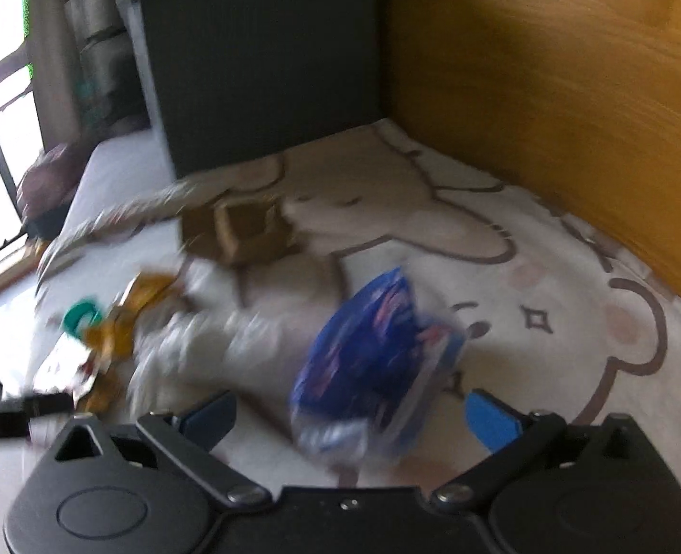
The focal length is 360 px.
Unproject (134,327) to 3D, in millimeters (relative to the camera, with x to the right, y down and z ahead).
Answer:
(-168, 38, 252)

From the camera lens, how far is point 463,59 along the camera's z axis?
0.380m

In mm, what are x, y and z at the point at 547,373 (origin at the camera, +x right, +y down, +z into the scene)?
(153, 69, 224)

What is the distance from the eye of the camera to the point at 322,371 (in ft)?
0.625

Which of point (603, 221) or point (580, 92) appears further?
point (603, 221)

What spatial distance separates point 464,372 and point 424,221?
19.3cm

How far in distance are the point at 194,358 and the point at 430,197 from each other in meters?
0.328

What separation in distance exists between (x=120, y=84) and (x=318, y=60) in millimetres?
834

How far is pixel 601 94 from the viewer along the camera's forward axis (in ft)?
0.809

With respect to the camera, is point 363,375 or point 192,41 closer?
point 363,375

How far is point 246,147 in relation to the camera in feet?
1.575

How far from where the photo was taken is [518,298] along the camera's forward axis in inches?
11.11

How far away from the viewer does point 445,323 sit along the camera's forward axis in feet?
0.757

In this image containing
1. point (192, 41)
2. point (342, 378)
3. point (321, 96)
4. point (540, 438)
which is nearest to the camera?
point (540, 438)

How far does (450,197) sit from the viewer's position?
41.6 centimetres

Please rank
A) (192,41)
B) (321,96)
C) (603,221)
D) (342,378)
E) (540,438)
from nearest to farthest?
(540,438) → (342,378) → (603,221) → (192,41) → (321,96)

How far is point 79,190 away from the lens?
0.629 metres

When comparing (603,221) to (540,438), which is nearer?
(540,438)

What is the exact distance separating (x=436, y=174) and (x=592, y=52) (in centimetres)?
26.8

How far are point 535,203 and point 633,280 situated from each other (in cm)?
15.0

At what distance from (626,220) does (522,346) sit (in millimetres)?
196

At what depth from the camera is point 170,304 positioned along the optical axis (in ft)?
0.933

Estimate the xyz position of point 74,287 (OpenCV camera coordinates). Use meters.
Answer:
(-0.316, 0.006, 0.336)
